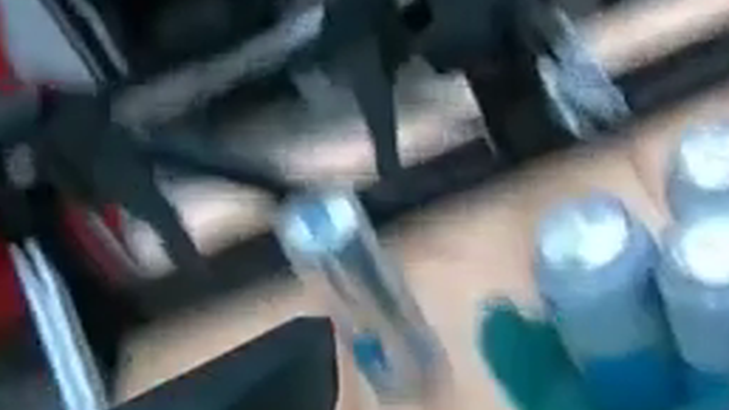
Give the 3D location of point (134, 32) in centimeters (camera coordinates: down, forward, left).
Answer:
(-6.5, 36.6, 8.3)

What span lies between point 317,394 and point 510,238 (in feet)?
1.952

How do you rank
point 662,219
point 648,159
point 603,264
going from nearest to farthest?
point 603,264, point 662,219, point 648,159

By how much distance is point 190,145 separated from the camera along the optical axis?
0.718 meters

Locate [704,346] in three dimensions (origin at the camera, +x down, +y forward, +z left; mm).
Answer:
(69, 419, -163)

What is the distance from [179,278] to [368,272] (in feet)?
0.940

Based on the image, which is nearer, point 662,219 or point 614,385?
point 614,385

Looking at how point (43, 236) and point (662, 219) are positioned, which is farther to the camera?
point (43, 236)

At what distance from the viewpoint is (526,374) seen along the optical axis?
0.506m

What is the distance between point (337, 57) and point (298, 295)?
1.253 ft

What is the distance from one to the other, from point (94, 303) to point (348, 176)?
22.2 cm

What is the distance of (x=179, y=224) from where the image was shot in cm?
36.8

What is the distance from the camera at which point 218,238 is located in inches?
32.28

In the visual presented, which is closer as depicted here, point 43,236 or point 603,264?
point 603,264

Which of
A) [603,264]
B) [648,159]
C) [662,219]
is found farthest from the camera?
[648,159]

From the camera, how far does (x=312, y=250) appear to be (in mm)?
543

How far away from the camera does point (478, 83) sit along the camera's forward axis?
0.699 m

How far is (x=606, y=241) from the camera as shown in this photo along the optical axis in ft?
1.480

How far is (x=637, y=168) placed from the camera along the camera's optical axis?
0.683 m

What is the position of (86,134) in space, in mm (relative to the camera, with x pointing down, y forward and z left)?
(-26, 360, 98)

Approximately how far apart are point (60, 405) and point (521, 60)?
41.5cm

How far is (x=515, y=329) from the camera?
51.9 cm

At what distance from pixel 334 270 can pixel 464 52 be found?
194 millimetres
